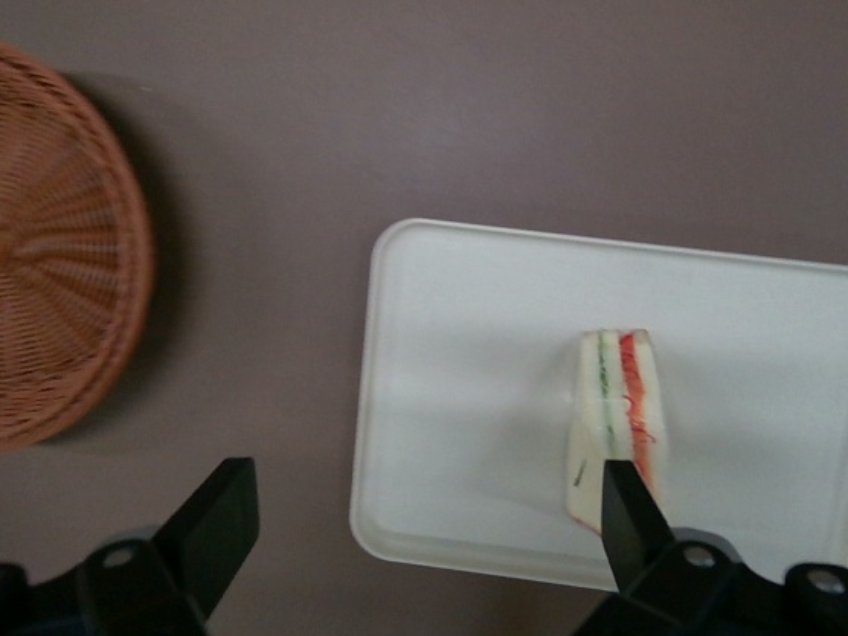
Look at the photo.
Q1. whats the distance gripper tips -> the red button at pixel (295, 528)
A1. red button not visible

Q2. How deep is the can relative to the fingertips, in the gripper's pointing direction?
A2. no can in this image

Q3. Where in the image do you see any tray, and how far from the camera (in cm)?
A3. (475, 363), 44.5 cm

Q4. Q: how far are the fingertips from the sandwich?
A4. approx. 24.7 cm

